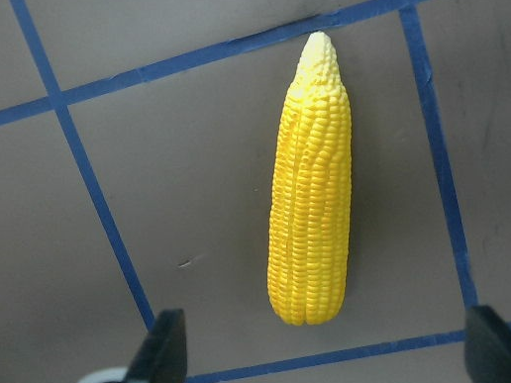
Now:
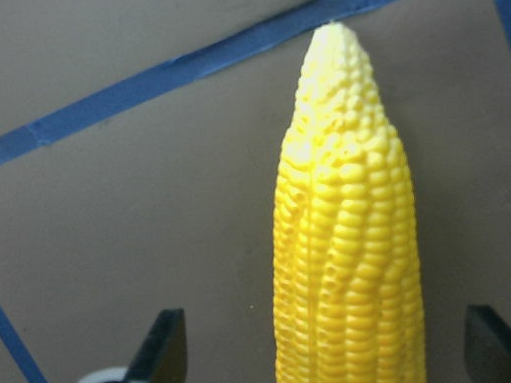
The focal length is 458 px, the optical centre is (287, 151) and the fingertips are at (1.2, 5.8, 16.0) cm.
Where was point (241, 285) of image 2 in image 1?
[251, 176]
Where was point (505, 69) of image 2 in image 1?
[406, 65]
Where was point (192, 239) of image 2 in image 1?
[226, 146]
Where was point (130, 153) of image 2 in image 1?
[196, 91]
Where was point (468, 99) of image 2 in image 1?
[386, 79]
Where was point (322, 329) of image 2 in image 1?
[299, 183]
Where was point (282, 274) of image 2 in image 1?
[281, 157]
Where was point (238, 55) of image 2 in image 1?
[266, 42]
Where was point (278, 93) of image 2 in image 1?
[286, 65]
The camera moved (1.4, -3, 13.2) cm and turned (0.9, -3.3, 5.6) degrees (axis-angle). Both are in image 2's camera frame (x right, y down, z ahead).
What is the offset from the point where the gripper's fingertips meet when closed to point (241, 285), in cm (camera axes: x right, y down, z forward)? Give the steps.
In image 1: (251, 176)
Lens distortion: small
With the camera's turn undone = (251, 176) rotated by (-0.9, 3.3, -5.6) degrees = (280, 185)
Shift in y = 185 - 285 = -100 px
Pixels from centre = 185 - 151 = 34 px
Depth = (focal length * move down - pixels from centre * move ahead) / shift = (458 * (-3) - 34 * 13.2) / (-100) = (-1374 - 448.8) / (-100) = -1822.8 / (-100) = 18.2 cm
Right of the camera = (x - centre x) * depth / focal length = (241 - 287) * 18.2 / 458 = -1.8 cm
Down from the camera = (y - centre y) * depth / focal length = (285 - 151) * 18.2 / 458 = 5.3 cm
From the fingertips = (right, down, depth) - fingertips = (-1.8, 5.3, 18.2) - (1.2, 5.8, 16.0) = (-3.0, -0.5, 2.2) cm
If I closed now, would that point be between the fingertips? no
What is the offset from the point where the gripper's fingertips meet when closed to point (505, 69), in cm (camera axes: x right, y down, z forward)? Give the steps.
In image 1: (406, 65)
Lens distortion: small
With the camera's turn undone = (406, 65) rotated by (-0.9, 3.3, -5.6) degrees = (425, 58)
Shift in x = 425 - 505 = -80 px
Pixels from centre = 425 - 287 = 138 px
Depth = (focal length * move right - pixels from centre * move ahead) / shift = (458 * 1.4 - 138 * 13.2) / (-80) = (641.2 - 1821.6) / (-80) = -1180.4 / (-80) = 14.8 cm
Right of the camera = (x - centre x) * depth / focal length = (505 - 287) * 14.8 / 458 = 7.0 cm
Down from the camera = (y - centre y) * depth / focal length = (69 - 151) * 14.8 / 458 = -2.6 cm
From the fingertips = (right, down, depth) - fingertips = (7.0, -2.6, 14.8) - (1.2, 5.8, 16.0) = (5.8, -8.4, -1.2) cm
If I closed now, would that point be between the fingertips? no
